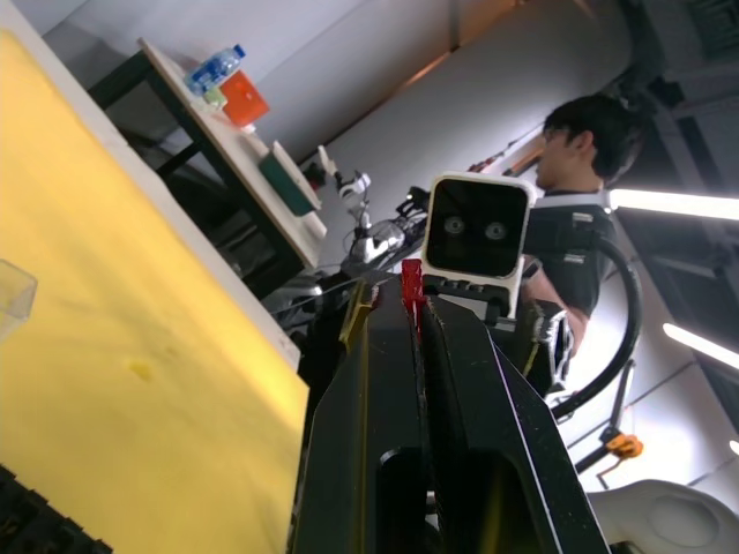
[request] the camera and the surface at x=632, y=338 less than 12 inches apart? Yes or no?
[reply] Yes.
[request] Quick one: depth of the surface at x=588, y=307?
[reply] 34.6 inches.
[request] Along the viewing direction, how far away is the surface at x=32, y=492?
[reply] 6.4 inches.
